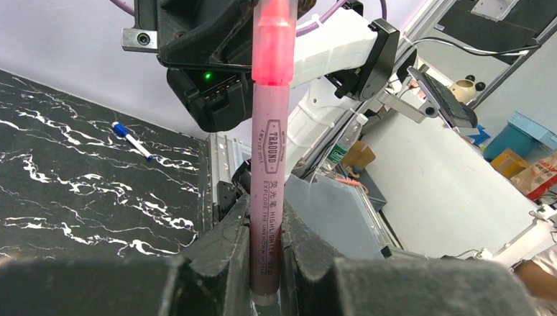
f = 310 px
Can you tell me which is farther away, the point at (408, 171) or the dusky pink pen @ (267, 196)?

the point at (408, 171)

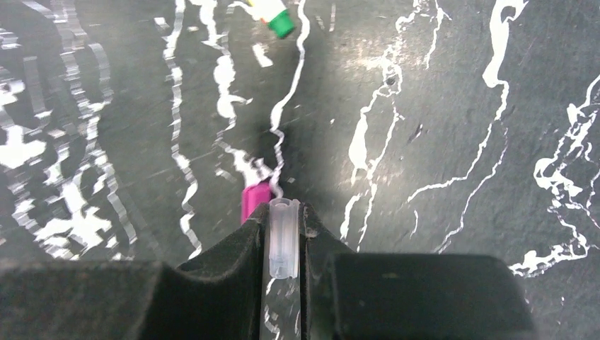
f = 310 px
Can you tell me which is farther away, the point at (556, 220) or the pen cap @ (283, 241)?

the point at (556, 220)

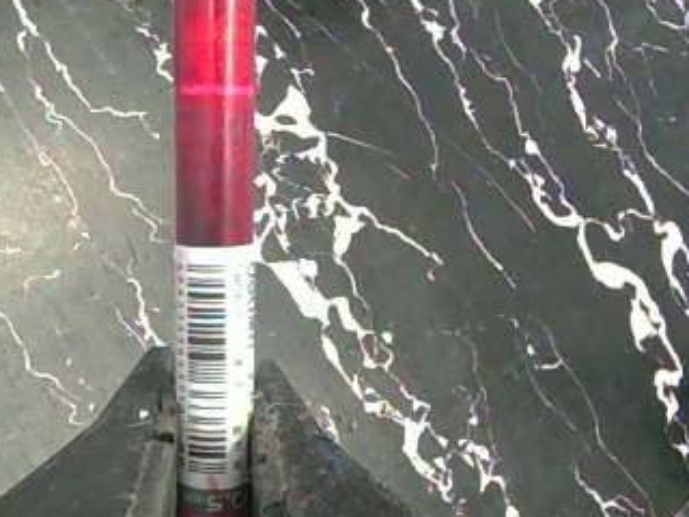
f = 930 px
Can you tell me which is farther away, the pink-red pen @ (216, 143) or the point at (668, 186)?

the point at (668, 186)

